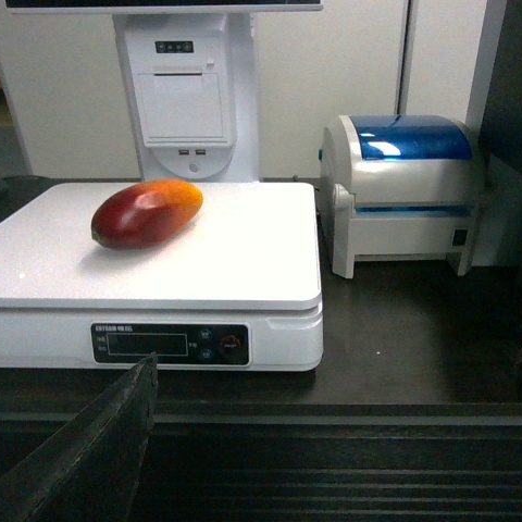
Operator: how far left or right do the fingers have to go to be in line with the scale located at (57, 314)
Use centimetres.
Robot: 20.6 to the left
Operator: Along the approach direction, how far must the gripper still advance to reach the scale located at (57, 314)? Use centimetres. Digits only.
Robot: 21.5
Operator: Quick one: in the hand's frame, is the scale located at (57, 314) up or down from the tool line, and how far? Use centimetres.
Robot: 14.3 down
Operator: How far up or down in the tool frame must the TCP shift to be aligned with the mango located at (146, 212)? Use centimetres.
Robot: 8.3 down
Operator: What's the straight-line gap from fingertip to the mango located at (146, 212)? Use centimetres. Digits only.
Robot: 33.5
